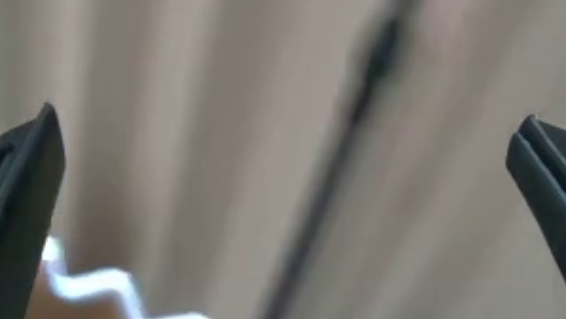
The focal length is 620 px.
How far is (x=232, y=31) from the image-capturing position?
2.745 feet

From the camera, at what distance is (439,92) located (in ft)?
2.691

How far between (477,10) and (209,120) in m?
0.400

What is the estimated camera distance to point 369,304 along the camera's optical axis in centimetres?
103.3

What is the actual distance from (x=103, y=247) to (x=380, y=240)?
499 mm

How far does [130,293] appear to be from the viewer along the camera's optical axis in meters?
1.129

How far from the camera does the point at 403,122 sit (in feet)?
2.781

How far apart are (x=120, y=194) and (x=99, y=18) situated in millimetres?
318

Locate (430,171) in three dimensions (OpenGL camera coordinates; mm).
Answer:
(208, -18, -895)

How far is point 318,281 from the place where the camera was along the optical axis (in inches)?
41.50

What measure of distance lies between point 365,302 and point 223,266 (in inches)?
9.73

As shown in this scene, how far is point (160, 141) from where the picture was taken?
975mm

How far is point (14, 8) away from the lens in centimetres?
87.0

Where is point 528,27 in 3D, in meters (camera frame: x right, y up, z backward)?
(0.293, 0.158, -0.758)

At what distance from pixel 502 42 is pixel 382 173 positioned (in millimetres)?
243

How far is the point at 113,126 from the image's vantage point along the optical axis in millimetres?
960

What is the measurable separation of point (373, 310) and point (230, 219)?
0.281 meters

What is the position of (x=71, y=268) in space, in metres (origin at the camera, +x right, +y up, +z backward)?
(-0.396, -0.204, -1.132)
